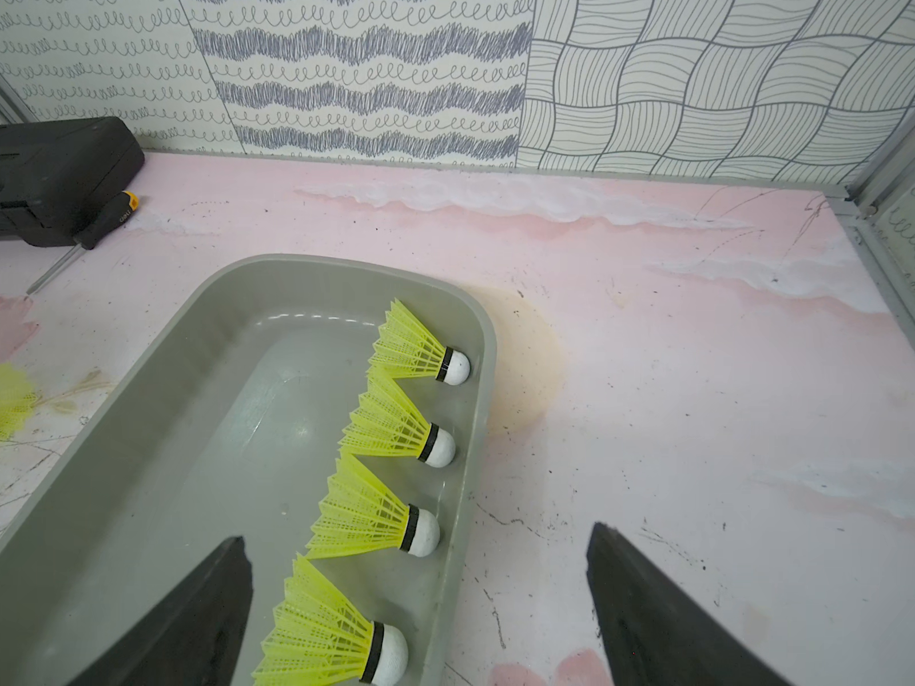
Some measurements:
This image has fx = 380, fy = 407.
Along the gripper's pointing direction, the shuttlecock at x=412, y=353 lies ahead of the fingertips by 19.7 cm.
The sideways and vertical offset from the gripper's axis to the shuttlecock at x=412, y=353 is 0.6 cm to the left and 5.6 cm down.
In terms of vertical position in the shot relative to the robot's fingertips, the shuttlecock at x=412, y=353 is further up.
